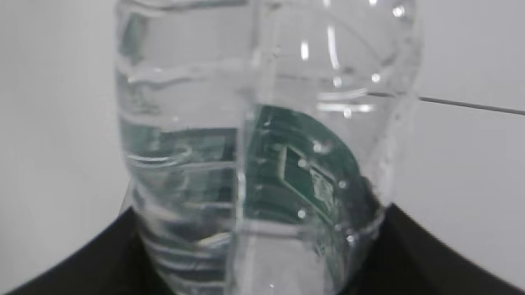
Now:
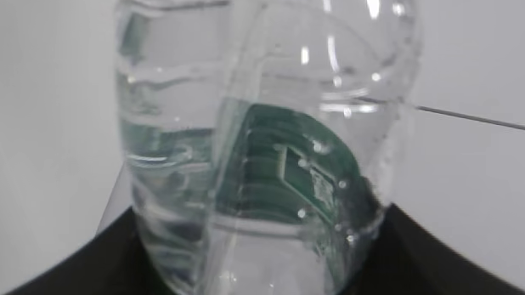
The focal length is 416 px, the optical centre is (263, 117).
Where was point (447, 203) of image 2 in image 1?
[461, 194]
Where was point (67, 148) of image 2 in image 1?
[79, 156]
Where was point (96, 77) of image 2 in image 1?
[104, 85]
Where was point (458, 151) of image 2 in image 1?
[470, 141]
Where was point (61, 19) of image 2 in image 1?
[67, 30]
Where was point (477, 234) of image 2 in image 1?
[494, 224]
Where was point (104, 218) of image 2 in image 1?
hidden
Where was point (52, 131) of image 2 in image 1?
[63, 140]
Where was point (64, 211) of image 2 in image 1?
[80, 219]
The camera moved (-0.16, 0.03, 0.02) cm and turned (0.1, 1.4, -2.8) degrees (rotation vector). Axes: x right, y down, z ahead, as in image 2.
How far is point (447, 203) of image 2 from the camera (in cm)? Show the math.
In image 1: (461, 194)
Lens distortion: small
Corrected for the turn = (461, 194) rotated by (-0.1, -1.4, 2.8) degrees = (445, 203)
Shift in x = 445 - 447 = -2 px, too small to triangulate
Depth by eye ≈ 42.6 cm
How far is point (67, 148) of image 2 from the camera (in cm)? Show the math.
In image 1: (79, 156)
Lens distortion: small
Corrected for the turn = (79, 156) rotated by (-0.1, -1.4, 2.8) degrees = (65, 148)
Shift in x = 65 - 67 = -2 px, too small to triangulate
Depth by eye ≈ 32.0 cm
